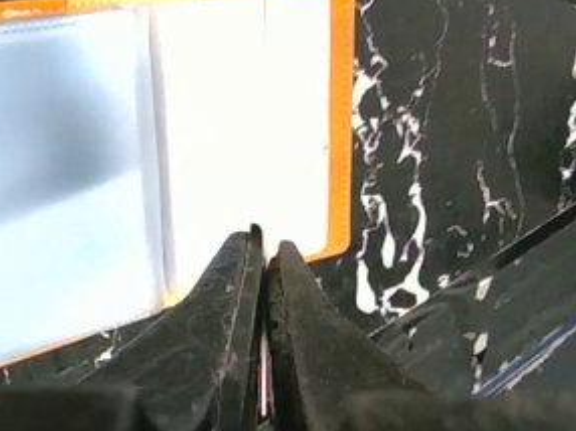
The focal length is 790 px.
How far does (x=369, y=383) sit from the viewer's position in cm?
8.1

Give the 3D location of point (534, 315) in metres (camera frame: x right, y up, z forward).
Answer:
(0.126, -0.050, 0.411)

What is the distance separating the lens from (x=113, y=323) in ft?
0.790

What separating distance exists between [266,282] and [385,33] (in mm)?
180

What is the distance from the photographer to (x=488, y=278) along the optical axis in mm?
375

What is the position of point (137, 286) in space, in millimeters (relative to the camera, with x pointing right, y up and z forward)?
(-46, -21, 242)

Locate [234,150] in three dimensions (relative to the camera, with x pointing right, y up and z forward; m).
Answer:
(-0.017, 0.021, 0.249)

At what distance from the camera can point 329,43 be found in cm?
25.8

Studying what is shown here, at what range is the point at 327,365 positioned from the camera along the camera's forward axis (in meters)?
0.086

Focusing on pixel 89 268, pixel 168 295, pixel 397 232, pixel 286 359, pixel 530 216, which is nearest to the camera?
pixel 286 359

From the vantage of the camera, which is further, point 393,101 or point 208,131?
point 393,101

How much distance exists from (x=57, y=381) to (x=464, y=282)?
7.56 inches

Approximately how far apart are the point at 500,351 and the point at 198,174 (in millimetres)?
222

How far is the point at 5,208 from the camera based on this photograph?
20.7 cm

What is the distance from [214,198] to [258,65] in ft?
0.144

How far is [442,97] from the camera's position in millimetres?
314

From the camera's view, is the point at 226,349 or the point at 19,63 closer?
the point at 226,349

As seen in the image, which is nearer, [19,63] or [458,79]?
[19,63]

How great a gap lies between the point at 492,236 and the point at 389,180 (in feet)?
0.260

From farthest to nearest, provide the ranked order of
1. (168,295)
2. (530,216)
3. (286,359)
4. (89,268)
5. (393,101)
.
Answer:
1. (530,216)
2. (393,101)
3. (168,295)
4. (89,268)
5. (286,359)

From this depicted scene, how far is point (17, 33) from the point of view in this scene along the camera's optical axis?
195 millimetres

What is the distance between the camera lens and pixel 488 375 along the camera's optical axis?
40.2 centimetres

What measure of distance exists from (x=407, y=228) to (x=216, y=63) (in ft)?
0.417
